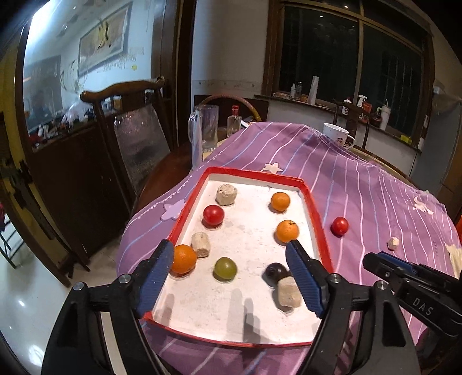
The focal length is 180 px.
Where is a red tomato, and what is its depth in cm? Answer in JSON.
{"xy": [213, 214], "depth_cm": 25.6}
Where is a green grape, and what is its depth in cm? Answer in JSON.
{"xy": [225, 268], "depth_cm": 18.8}
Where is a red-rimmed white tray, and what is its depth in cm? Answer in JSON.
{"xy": [314, 210], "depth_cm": 27.2}
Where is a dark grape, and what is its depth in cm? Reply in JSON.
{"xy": [274, 272], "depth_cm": 18.5}
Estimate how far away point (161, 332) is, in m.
0.14
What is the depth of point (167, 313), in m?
0.15
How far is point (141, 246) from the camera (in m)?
0.25
